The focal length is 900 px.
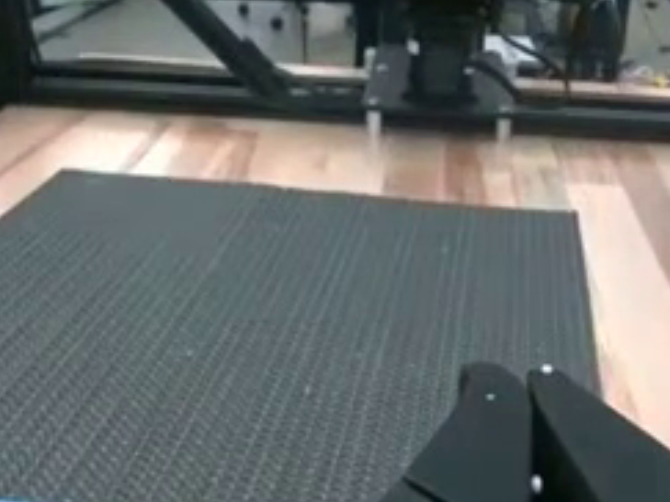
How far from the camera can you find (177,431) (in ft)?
1.230

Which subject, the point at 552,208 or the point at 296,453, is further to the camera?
the point at 552,208

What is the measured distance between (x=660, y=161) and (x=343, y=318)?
0.357 metres

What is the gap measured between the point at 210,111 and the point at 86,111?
0.327 feet

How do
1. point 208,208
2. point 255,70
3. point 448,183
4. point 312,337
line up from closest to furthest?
point 312,337 → point 208,208 → point 448,183 → point 255,70

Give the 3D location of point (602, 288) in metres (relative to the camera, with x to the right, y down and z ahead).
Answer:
(0.151, 0.021, 0.490)

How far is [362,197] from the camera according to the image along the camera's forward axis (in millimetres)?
603

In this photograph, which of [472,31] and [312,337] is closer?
[312,337]

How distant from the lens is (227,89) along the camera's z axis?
0.771 m

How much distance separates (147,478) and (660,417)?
217 mm

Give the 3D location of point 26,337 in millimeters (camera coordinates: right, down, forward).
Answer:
(-143, 41, 441)

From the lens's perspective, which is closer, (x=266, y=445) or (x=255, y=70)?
(x=266, y=445)

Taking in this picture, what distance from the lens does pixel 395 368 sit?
0.417 m

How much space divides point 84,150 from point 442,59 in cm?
28.6

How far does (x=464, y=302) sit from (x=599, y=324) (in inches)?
2.83

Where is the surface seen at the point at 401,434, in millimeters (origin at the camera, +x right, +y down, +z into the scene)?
(29, 77, 374)

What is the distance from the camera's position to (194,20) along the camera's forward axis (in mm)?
729

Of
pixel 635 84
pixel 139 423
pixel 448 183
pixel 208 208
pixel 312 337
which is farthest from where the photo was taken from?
pixel 635 84

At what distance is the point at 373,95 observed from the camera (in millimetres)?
736

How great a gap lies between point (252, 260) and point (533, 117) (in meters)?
0.334

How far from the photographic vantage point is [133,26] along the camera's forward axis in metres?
0.837

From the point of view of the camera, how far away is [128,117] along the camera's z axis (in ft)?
2.462

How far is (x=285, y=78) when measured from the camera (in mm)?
777
